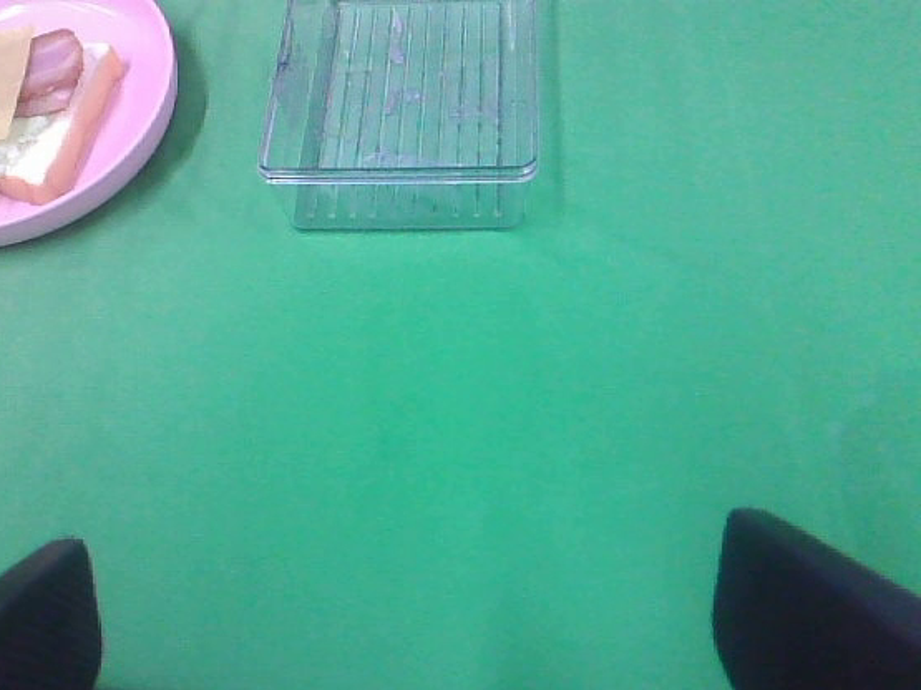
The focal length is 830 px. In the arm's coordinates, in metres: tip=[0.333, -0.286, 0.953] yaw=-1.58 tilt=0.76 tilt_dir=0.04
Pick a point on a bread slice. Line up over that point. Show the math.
Bread slice: pixel (42, 174)
Where the gripper would land: (400, 666)
Offset right in the picture ~ -0.184 m
Offset up in the picture ~ 0.241 m
Picture right, in the arm's axes = (cos(yaw), sin(yaw)) = (cos(-1.58), sin(-1.58)) = (-0.009, -1.000)
Picture up, in the arm's axes = (-sin(yaw), cos(yaw)) = (1.000, -0.009)
Move = offset right * picture right + offset up * picture up = -0.184 * (-0.009, -1.000) + 0.241 * (1.000, -0.009) = (0.243, 0.182) m
New position = tip + move = (0.333, -0.286) + (0.243, 0.182) = (0.576, -0.104) m
Distance to move = sqrt(0.243**2 + 0.182**2) = 0.304 m
Already lined up (within 0.02 m)? 0.304 >= 0.02, so no
